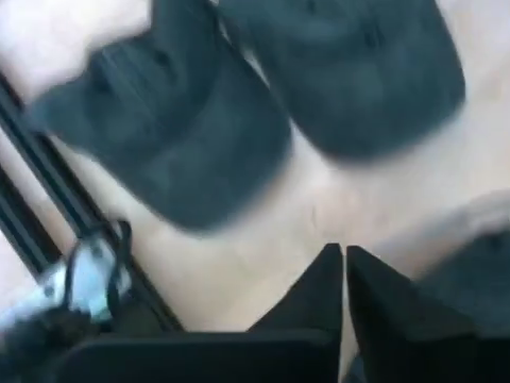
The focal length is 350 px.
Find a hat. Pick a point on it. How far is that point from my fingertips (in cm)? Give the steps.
Where the fingertips would meet: at (338, 255), depth ≈ 11.0 cm
Hat: at (168, 111), depth ≈ 25.7 cm
Ahead = object depth - fingertip depth = 25.7 - 11.0 = 14.7 cm
Right of the fingertips ≈ -11.4 cm
Down from the fingertips ≈ -8.2 cm
Total distance = √(ahead² + right² + down²) = √(14.7² + (-11.4)² + (-8.2)²) = 20.3 cm
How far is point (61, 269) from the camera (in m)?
0.296
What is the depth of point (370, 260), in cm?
9.3
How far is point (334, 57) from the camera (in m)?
0.257
